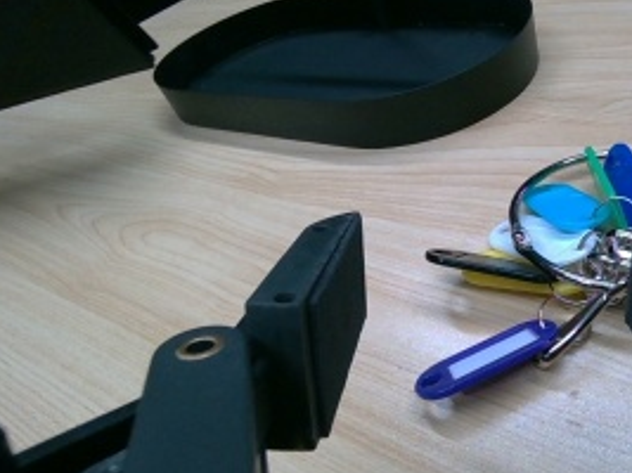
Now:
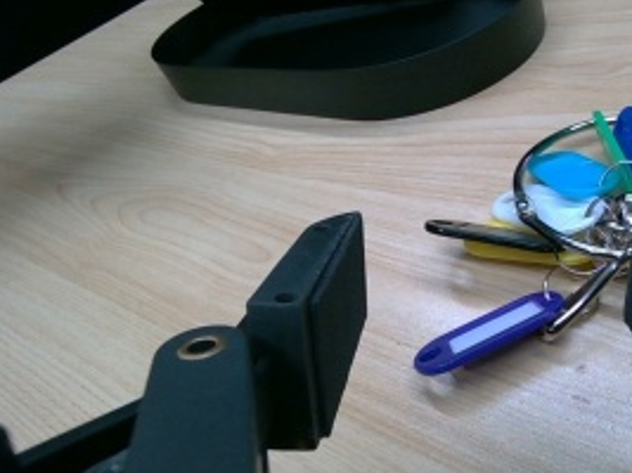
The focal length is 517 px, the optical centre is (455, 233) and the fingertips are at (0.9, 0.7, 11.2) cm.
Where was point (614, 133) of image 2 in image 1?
[604, 168]
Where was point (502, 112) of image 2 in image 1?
[498, 143]
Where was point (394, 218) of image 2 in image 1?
[393, 245]
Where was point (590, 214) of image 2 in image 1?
[583, 246]
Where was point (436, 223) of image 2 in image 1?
[436, 253]
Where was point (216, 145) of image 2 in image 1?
[217, 169]
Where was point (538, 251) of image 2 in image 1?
[534, 282]
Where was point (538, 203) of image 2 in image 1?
[533, 234]
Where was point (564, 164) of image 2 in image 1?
[557, 196]
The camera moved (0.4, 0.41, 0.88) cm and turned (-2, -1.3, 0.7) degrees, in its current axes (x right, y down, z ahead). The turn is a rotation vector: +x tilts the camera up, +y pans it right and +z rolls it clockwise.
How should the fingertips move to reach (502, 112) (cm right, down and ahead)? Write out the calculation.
Same point in image 1: (498, 143)
Lens distortion: small, but there's too little parallax to triangulate reliably
Estimated depth ≈ 24.6 cm
Right of the camera = (x - centre x) × depth / focal length = (502 - 455) × 24.6 / 517 = 2.2 cm
Down from the camera = (y - centre y) × depth / focal length = (112 - 233) × 24.6 / 517 = -5.8 cm
Offset = (right, down, depth) - fingertips = (2.2, -5.8, 24.6) - (0.9, 0.7, 11.2) = (1.3, -6.5, 13.4) cm
Between the fingers? no
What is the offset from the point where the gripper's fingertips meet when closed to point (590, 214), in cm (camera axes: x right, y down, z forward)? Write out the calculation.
Same point in image 1: (583, 246)
Lens distortion: small, but there's too little parallax to triangulate reliably
Estimated depth ≈ 16.2 cm
Right of the camera = (x - centre x) × depth / focal length = (590 - 455) × 16.2 / 517 = 4.2 cm
Down from the camera = (y - centre y) × depth / focal length = (214 - 233) × 16.2 / 517 = -0.6 cm
Offset = (right, down, depth) - fingertips = (4.2, -0.6, 16.2) - (0.9, 0.7, 11.2) = (3.3, -1.3, 5.0) cm
Between the fingers? no
